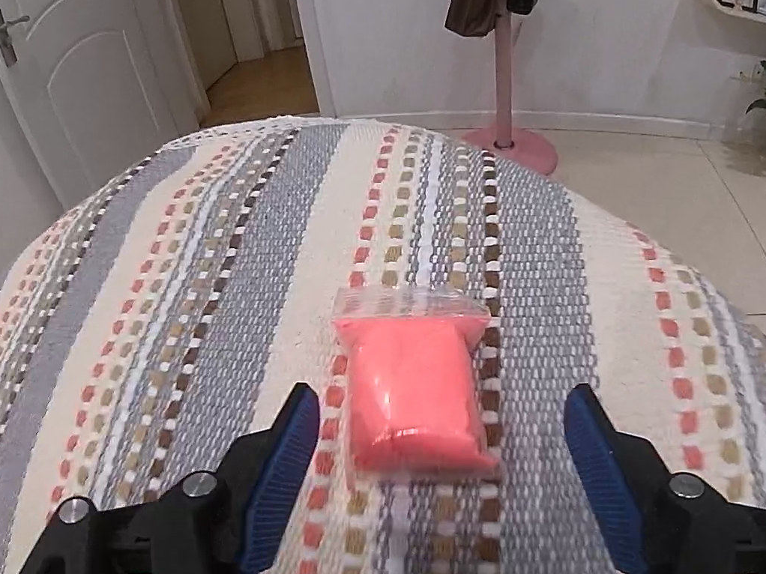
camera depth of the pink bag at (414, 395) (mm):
128
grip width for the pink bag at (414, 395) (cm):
3.9
